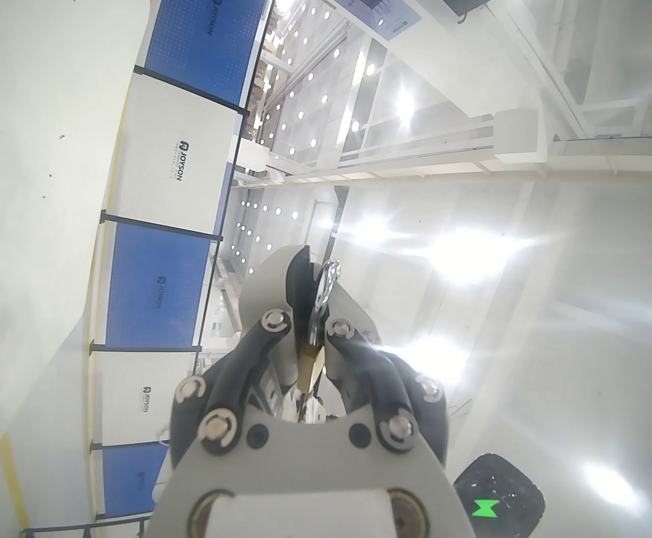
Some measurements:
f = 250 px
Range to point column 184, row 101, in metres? 2.36 metres
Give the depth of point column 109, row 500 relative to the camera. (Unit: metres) 2.98 metres
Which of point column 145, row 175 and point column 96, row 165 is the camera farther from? point column 145, row 175
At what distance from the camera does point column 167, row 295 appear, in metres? 2.80 metres
